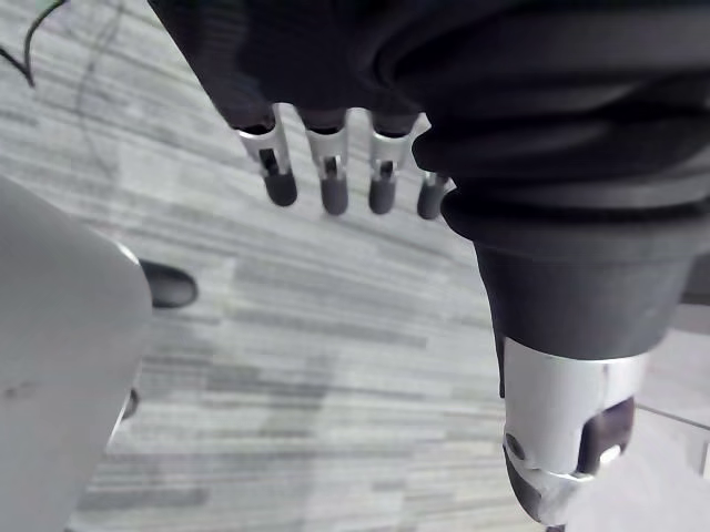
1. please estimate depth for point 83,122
464 millimetres
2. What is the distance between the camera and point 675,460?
778 millimetres
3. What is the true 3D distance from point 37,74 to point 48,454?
530 millimetres
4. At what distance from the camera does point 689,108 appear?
43 millimetres
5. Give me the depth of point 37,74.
437 millimetres
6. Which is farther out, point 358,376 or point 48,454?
point 358,376
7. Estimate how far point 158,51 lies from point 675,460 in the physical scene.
1306 millimetres
